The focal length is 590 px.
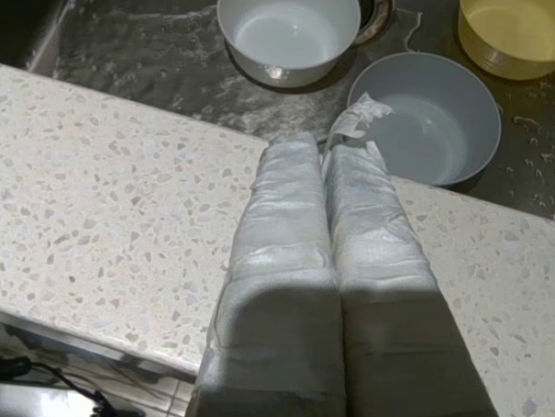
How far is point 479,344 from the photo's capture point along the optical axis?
22.0 centimetres

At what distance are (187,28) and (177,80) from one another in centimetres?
5.5

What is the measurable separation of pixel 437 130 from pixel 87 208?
0.341 m

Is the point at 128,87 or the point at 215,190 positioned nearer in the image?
the point at 215,190

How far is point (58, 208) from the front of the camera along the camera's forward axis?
0.770 ft

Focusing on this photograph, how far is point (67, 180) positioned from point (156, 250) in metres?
0.049

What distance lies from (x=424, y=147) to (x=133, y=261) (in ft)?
1.077

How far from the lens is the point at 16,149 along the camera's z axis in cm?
24.2

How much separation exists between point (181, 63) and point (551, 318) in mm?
382

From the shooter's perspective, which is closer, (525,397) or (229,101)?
(525,397)

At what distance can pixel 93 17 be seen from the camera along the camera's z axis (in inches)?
20.80

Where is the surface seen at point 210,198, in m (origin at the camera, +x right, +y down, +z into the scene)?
(-0.027, -0.004, 0.235)

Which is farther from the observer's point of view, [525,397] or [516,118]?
[516,118]

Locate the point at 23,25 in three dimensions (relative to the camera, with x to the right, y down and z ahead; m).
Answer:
(-0.216, -0.155, 0.489)

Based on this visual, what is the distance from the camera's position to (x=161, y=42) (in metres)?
0.519

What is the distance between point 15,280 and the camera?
21.7 centimetres

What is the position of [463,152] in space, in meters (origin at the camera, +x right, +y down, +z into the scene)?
(0.152, -0.047, 0.487)

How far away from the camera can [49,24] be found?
52.1 centimetres

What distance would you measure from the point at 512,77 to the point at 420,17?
9.9 cm

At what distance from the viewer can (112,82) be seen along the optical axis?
503 mm

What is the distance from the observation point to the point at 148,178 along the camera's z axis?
9.39 inches
